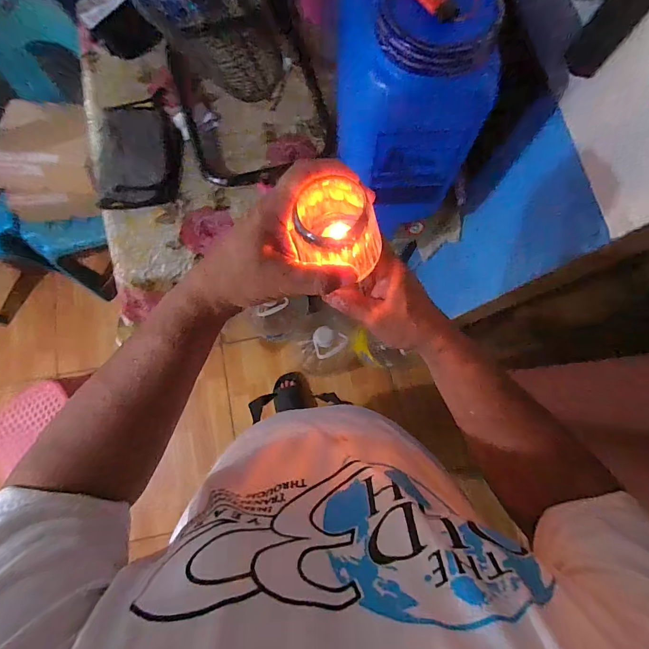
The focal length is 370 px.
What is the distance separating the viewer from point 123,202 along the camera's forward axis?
2.476 feet

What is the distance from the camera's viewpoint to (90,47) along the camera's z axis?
2.736 ft

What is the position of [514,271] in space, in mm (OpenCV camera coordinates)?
(350, -99, 676)

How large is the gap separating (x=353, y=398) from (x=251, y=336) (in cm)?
46.5

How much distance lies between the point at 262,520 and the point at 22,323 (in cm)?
164.7

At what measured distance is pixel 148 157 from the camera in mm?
784

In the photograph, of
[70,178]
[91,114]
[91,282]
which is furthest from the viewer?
[91,282]

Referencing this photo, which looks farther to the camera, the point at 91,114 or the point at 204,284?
the point at 91,114

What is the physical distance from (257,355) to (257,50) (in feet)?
3.216

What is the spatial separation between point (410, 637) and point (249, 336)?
1.299 m

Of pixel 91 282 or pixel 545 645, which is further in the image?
pixel 91 282

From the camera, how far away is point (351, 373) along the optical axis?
56.57 inches

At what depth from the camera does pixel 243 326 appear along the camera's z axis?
1436mm

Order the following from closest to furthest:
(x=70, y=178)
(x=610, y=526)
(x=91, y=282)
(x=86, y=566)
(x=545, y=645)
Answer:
(x=545, y=645) → (x=86, y=566) → (x=610, y=526) → (x=70, y=178) → (x=91, y=282)

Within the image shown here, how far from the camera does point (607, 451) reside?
78.7cm

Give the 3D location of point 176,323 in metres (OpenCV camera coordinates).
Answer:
(-0.113, -0.002, 0.278)

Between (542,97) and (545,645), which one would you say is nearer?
(545,645)

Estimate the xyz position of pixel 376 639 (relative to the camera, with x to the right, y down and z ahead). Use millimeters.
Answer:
(26, 159, 193)

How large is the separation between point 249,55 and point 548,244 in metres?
0.771

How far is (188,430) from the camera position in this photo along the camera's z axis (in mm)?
1371

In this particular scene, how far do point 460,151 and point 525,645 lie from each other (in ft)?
1.669

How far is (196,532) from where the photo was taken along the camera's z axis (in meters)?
0.252

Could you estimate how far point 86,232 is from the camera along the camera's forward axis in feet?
3.704
